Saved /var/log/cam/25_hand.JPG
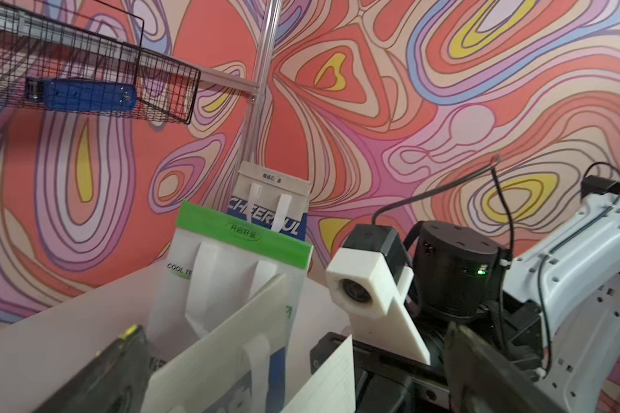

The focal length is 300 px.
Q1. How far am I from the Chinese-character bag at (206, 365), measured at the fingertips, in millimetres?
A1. Around 171 mm, I'd say.

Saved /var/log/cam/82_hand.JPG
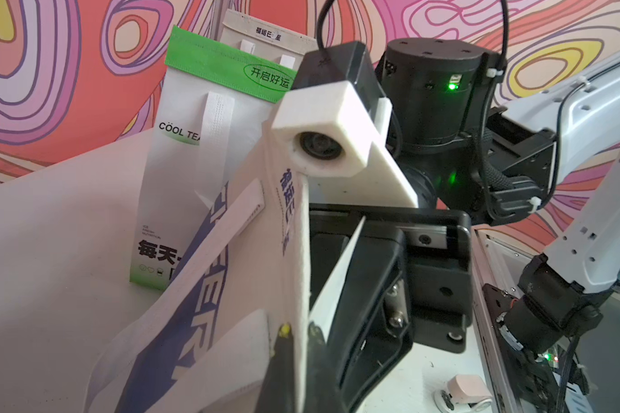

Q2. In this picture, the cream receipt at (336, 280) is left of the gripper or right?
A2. Right, no doubt.

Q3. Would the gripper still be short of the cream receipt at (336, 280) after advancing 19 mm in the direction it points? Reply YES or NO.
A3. YES

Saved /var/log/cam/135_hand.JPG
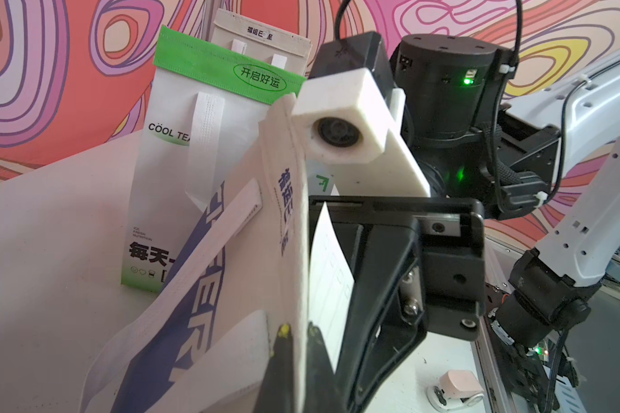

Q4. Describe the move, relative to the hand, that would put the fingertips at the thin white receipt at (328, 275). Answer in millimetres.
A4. Should be 13 mm to the right, 1 mm up and 25 mm forward.

